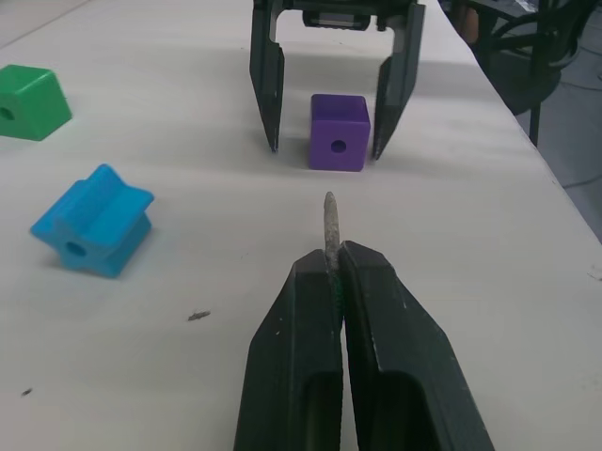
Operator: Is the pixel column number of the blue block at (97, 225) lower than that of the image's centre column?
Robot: yes
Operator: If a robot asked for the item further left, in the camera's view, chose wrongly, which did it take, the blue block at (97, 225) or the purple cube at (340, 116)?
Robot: the purple cube
